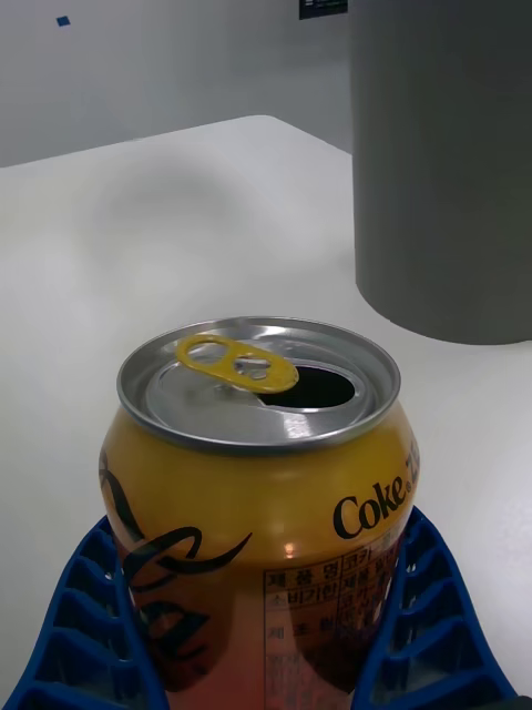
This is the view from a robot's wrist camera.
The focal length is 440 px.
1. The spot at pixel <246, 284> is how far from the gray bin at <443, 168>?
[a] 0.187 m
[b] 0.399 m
a
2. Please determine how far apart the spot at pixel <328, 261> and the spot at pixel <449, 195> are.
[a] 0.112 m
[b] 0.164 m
b
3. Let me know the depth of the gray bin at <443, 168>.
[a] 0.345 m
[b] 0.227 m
b
